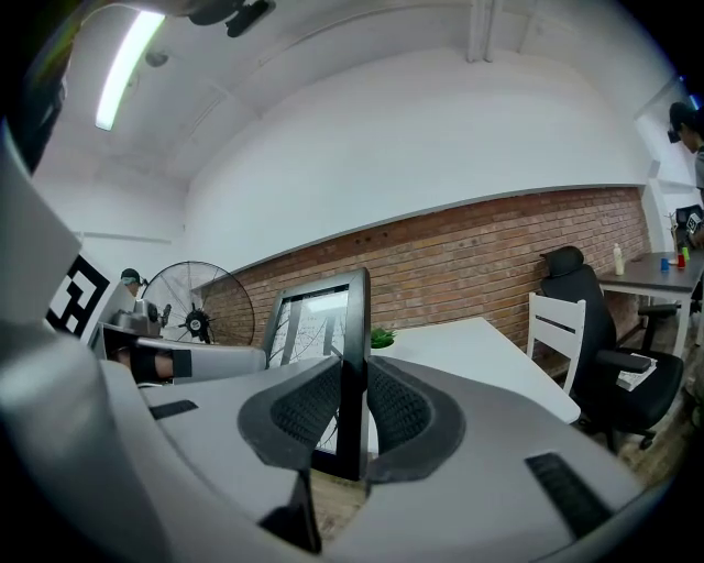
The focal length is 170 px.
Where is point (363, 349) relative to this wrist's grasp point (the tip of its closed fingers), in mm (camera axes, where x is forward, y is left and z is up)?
(8, -16, 2)

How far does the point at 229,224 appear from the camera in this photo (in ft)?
4.633

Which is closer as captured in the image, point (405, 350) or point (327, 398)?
point (327, 398)

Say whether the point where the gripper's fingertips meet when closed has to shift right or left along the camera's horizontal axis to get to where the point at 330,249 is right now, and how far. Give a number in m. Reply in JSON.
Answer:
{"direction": "left", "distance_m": 0.147}

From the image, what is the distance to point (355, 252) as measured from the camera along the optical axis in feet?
3.726

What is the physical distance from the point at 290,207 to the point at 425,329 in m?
1.236

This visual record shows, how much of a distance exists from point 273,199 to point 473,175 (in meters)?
1.405

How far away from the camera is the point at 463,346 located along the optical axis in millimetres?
599

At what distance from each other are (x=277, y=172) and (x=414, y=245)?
1223 mm

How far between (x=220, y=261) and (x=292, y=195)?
1093 mm

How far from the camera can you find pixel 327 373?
9.0cm

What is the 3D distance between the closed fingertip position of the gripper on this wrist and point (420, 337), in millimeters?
864

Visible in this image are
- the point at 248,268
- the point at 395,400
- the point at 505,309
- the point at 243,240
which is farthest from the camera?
the point at 248,268

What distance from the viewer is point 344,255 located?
1165 mm

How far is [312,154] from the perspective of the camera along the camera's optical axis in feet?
3.505

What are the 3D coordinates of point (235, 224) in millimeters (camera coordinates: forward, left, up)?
(1373, 1106, 507)

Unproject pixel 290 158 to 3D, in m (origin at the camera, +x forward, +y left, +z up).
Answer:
(1.135, 0.487, 0.959)

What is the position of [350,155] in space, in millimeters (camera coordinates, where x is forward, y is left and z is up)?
(976, 8, 823)

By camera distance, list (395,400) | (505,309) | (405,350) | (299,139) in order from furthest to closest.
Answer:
1. (299,139)
2. (505,309)
3. (405,350)
4. (395,400)

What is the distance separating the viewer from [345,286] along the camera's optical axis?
0.463 feet

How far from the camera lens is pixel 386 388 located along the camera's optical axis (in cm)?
8.5

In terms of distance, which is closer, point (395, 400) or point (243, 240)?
point (395, 400)

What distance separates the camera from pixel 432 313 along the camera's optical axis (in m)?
0.971

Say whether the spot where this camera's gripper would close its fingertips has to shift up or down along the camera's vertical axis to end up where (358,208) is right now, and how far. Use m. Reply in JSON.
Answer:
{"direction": "up", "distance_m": 0.479}

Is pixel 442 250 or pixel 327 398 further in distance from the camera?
pixel 442 250

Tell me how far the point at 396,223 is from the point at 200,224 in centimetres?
232.4

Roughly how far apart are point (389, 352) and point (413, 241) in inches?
27.46
